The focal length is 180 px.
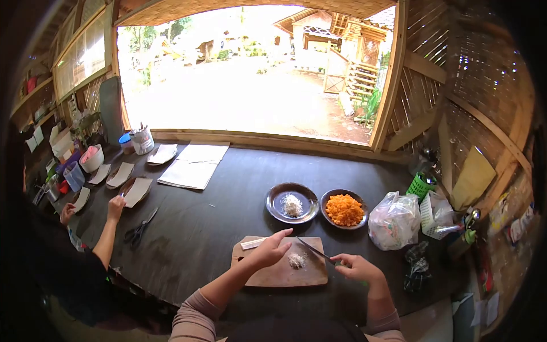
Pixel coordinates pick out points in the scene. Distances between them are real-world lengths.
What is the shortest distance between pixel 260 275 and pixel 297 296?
0.394 feet

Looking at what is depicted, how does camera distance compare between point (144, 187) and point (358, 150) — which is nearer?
point (144, 187)

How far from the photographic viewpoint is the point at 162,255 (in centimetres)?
43.2

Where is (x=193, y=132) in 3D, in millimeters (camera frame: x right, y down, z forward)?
(-466, -225, 940)

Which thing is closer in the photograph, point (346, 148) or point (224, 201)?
point (224, 201)

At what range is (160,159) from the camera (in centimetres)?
76.9

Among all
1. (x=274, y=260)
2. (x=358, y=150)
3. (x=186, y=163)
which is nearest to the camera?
(x=274, y=260)

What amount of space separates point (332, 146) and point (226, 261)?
0.74 meters

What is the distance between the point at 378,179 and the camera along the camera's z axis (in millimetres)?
777

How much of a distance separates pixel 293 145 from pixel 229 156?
33.8 centimetres

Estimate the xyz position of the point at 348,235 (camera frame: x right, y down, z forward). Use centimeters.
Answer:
(25.4, 22.3, 53.9)

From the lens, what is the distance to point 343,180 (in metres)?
0.74

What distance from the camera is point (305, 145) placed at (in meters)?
0.91

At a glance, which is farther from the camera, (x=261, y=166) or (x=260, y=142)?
(x=260, y=142)

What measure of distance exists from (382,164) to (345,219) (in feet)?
1.72

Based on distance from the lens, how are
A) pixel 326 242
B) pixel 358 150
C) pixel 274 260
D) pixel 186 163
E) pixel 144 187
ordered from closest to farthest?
1. pixel 274 260
2. pixel 326 242
3. pixel 144 187
4. pixel 186 163
5. pixel 358 150

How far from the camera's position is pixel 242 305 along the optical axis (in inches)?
13.97

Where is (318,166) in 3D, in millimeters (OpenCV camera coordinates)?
(209, -19, 811)

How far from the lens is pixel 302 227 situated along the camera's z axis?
0.56m

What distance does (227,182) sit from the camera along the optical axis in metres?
0.71

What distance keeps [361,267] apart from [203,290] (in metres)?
0.37

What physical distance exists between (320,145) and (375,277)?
2.327ft

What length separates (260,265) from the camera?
0.36m
